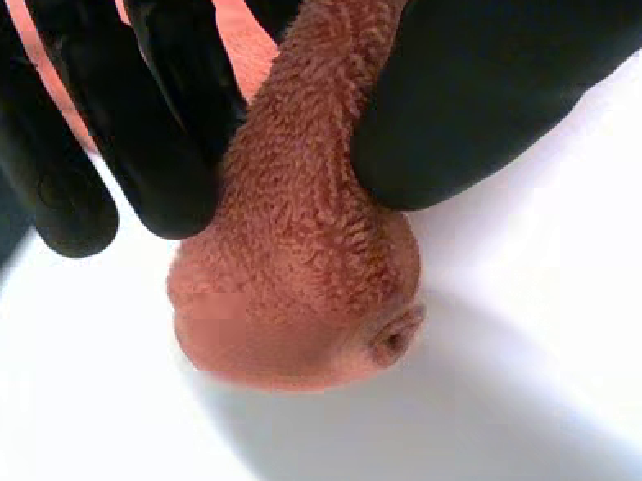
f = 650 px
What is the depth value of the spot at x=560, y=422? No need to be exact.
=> Approximately 0.20 m.
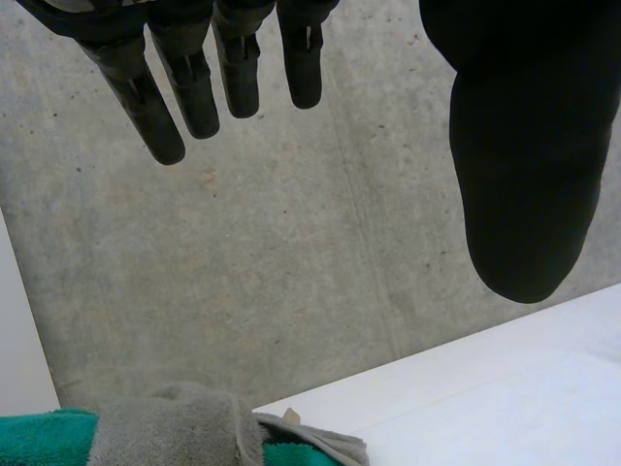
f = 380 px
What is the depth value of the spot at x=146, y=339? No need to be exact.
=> Approximately 0.63 m.
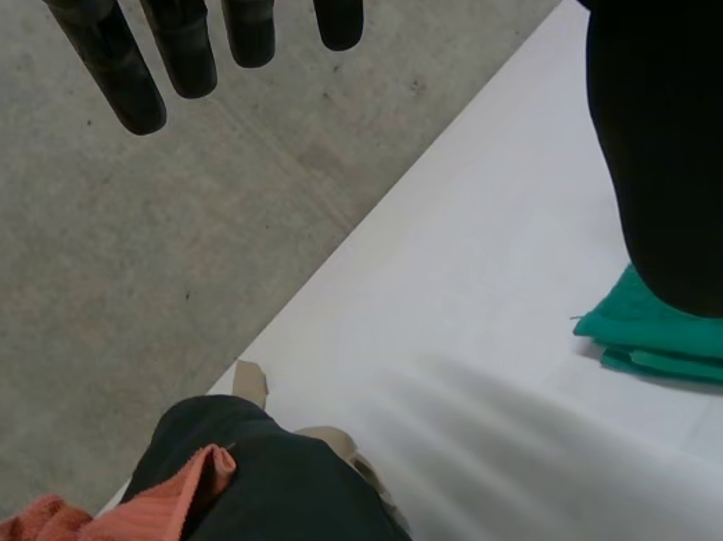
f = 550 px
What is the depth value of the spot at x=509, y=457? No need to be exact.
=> Approximately 0.27 m.
